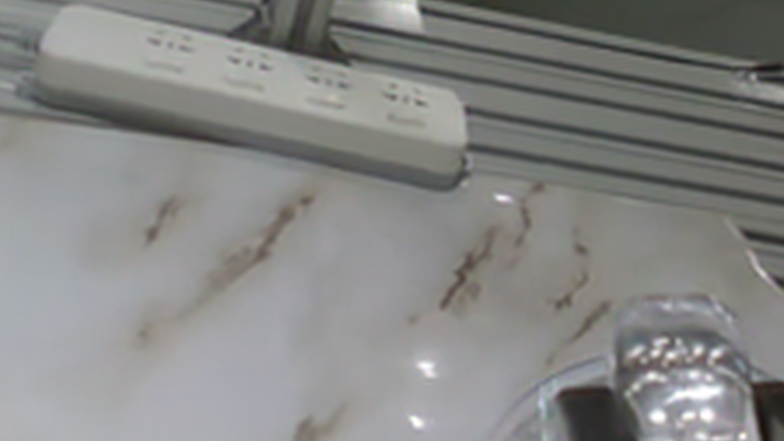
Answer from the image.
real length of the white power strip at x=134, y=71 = 0.221m
